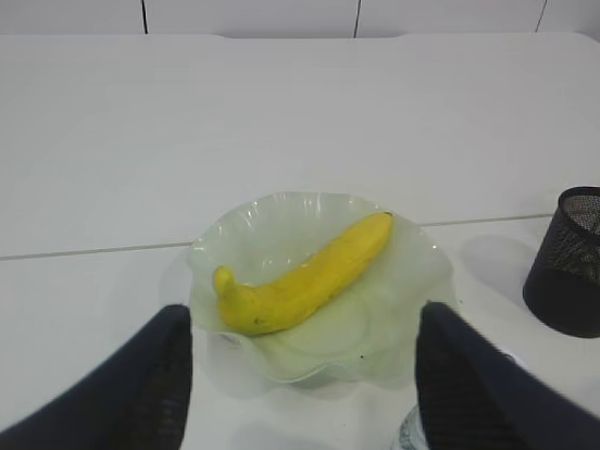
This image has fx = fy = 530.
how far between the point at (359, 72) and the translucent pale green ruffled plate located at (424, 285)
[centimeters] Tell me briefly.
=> Somewhere around 54.6 centimetres.
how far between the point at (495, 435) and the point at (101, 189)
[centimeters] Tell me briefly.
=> Somewhere around 57.4 centimetres.
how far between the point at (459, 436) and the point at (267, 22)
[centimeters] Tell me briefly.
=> Somewhere around 100.6 centimetres.
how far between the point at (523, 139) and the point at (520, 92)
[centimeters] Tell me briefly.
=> Somewhere around 16.7 centimetres.
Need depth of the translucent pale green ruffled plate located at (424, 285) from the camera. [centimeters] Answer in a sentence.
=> I'd say 45.6 centimetres.
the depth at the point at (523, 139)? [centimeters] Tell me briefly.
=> Somewhere near 75.3 centimetres.
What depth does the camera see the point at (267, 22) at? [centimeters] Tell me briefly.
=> 100.4 centimetres or so.
